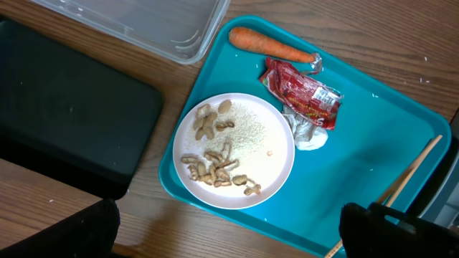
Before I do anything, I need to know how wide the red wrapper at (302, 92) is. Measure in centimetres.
~5.4cm.
